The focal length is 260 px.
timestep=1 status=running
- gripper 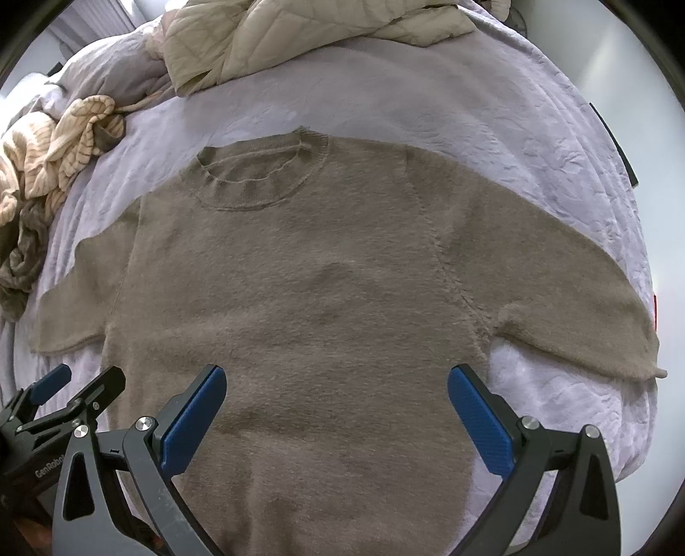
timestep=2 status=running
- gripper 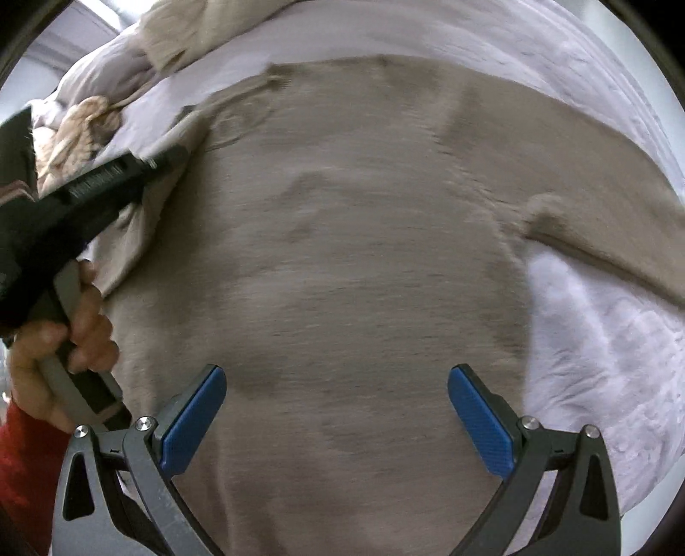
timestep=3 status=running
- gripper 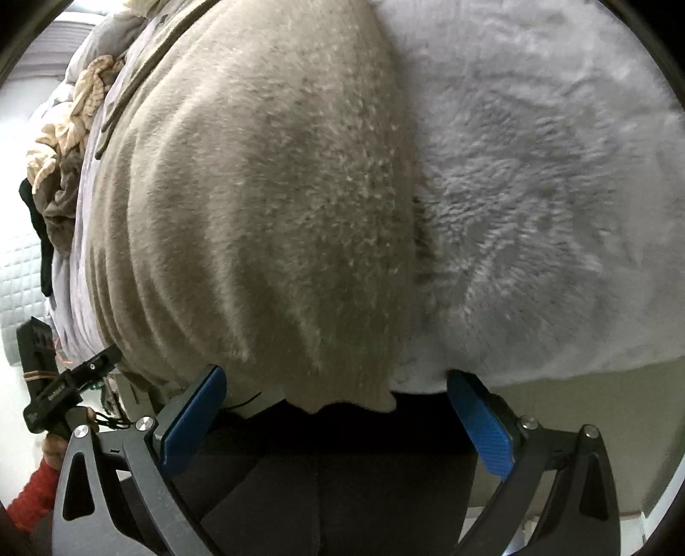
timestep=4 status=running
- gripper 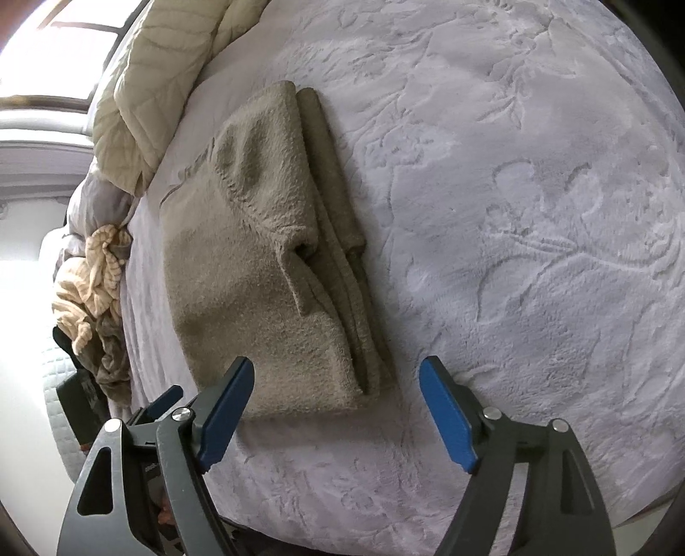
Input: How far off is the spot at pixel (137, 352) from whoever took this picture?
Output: roughly 47.3cm
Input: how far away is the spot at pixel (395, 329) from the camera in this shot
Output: roughly 12.5cm
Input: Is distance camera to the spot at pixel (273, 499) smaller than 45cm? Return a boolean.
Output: true
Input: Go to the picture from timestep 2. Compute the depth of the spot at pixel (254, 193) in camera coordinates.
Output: roughly 17.7cm
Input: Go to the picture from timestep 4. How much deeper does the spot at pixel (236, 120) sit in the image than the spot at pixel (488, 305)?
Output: roughly 7.8cm
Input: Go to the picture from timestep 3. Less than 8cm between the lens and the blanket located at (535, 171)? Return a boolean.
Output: true
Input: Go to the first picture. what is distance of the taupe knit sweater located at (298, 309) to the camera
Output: roughly 21.4cm
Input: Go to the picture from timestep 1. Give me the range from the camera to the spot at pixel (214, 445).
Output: roughly 19.5cm
